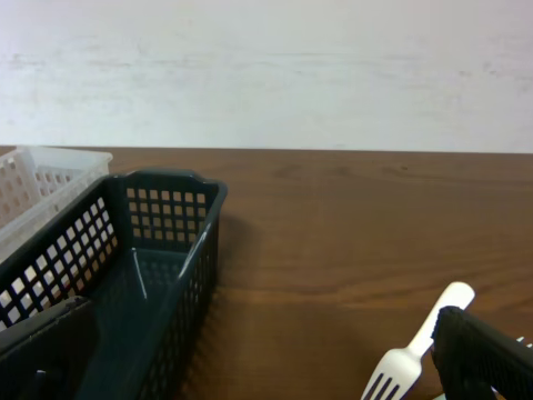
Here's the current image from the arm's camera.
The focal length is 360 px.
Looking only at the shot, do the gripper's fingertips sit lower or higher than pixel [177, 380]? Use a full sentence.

In the shot, the gripper's fingertips appear higher than pixel [177, 380].

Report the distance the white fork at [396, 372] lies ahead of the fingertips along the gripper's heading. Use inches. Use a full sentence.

Counting only the direction the gripper points, the white fork at [396, 372] is ahead of the jaw tips by 4.2 in.

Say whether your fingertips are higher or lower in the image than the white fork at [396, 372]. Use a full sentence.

In the image, the fingertips appear higher than the white fork at [396, 372].

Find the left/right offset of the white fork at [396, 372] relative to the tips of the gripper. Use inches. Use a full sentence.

The arm's lateral step to align the jaws with the white fork at [396, 372] is 3.7 in to the right.

